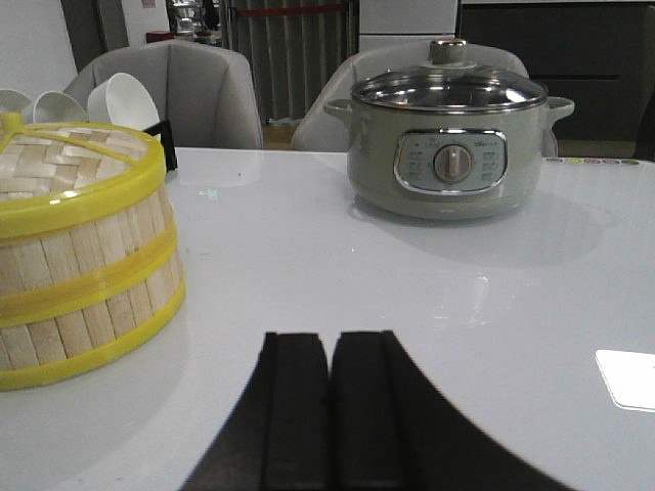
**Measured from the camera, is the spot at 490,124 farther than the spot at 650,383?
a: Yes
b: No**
a: Yes

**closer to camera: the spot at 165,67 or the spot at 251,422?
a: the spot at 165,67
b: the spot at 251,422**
b: the spot at 251,422

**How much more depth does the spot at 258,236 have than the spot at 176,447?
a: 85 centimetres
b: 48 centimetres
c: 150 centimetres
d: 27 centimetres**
d: 27 centimetres

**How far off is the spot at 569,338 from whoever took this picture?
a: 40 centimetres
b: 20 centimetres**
a: 40 centimetres

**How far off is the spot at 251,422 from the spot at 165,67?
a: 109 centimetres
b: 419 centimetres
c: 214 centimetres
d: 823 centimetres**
a: 109 centimetres

